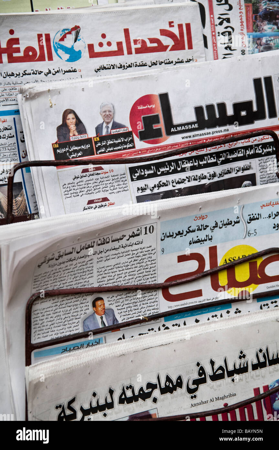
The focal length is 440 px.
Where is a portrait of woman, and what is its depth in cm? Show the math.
Pixel: (70, 126)
Opposite edges: (61, 141), (76, 113)
Span in the image = sqrt((76 - 61)^2 + (141 - 113)^2) = 32 px
Actual span: about 3.5 cm
Distance = focal length * actual span / span in the image = 440 * 3.5 / 32 = 48.1 cm
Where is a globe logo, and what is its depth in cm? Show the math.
Pixel: (69, 44)
Opposite edges: (68, 28), (70, 62)
Span in the image = sqrt((70 - 68)^2 + (62 - 28)^2) = 34 px
Actual span: about 3.8 cm
Distance = focal length * actual span / span in the image = 440 * 3.8 / 34 = 49.2 cm
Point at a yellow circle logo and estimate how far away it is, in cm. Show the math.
Pixel: (239, 270)
Opposite edges: (235, 296), (244, 245)
Span in the image = sqrt((244 - 235)^2 + (296 - 245)^2) = 52 px
Actual span: about 5.9 cm
Distance = focal length * actual span / span in the image = 440 * 5.9 / 52 = 49.9 cm
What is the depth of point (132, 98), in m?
0.50
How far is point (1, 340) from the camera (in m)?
0.43
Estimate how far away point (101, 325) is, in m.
0.47
